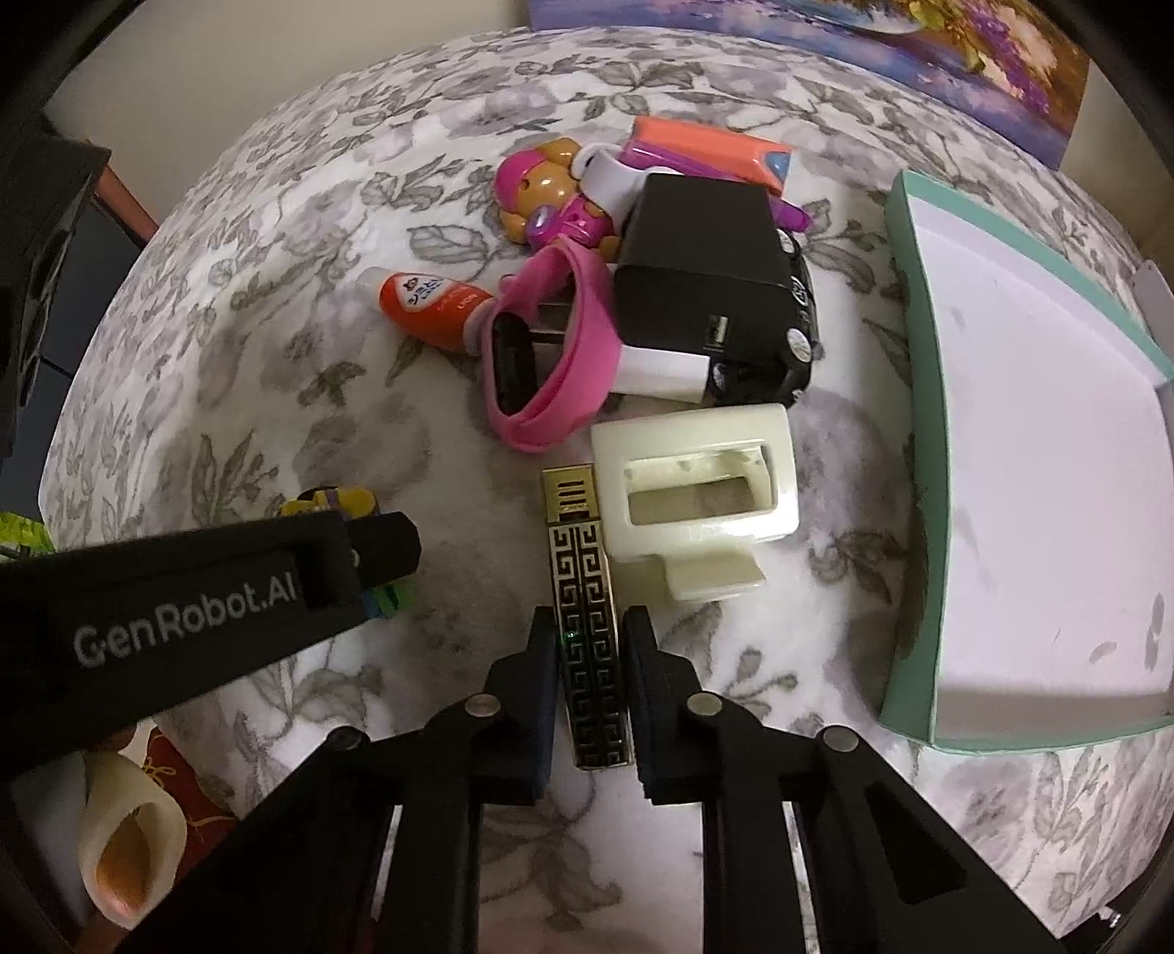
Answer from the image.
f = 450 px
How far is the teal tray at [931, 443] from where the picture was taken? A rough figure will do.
11 cm

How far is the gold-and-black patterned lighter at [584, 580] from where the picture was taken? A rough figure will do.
11 cm

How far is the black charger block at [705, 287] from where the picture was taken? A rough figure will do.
9 cm

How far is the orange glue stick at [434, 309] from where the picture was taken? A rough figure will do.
14 cm

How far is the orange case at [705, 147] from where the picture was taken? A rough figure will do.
13 cm

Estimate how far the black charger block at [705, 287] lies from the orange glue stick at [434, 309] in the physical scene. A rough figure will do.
10 cm

